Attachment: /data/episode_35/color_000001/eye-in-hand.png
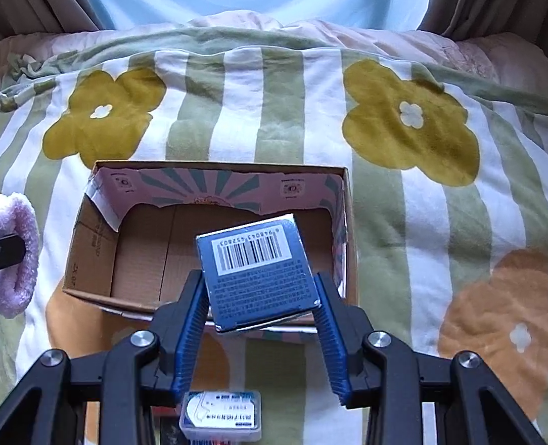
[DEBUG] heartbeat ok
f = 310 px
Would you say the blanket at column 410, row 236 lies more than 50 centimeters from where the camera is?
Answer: No.
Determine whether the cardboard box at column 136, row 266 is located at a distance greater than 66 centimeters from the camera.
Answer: No.
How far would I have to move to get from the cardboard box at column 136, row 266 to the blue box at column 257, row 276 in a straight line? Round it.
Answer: 34 centimeters.
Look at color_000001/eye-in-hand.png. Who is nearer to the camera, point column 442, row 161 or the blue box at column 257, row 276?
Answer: The blue box at column 257, row 276.
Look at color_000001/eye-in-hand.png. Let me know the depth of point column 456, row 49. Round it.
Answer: 56 centimeters.
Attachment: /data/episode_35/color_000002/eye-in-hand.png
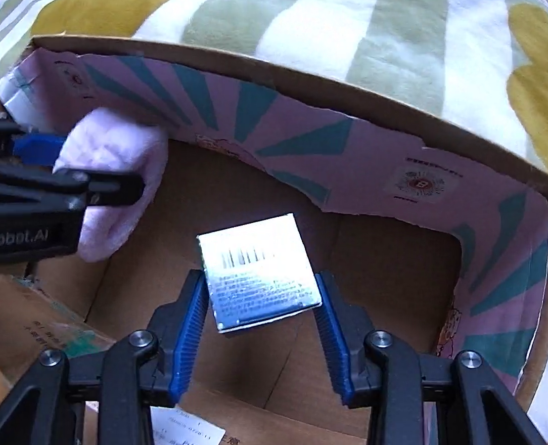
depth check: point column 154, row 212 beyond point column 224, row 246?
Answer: Yes.
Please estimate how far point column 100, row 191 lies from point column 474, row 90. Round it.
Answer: 25 centimeters.
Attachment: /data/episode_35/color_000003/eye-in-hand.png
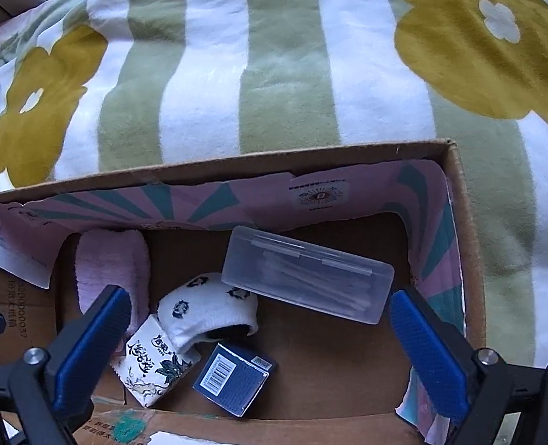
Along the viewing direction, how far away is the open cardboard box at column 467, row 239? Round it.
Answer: 10 centimeters.
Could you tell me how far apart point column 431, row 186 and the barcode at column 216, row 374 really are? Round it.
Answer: 16 centimeters.
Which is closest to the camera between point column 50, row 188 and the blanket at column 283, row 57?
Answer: Point column 50, row 188.
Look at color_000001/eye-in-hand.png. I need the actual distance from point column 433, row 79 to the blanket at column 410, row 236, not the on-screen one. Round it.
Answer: 33 centimeters.
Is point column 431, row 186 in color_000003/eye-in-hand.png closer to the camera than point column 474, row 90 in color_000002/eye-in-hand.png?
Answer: Yes.
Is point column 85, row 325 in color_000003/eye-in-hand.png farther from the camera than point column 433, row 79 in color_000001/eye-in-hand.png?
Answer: No.
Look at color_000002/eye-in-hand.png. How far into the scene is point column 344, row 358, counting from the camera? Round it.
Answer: 7 centimeters.
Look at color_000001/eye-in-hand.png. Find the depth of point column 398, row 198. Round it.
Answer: 40 centimeters.
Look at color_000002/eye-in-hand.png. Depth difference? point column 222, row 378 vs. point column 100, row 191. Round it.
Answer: 5 centimeters.
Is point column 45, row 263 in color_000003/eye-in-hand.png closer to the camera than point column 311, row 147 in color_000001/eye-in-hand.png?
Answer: Yes.
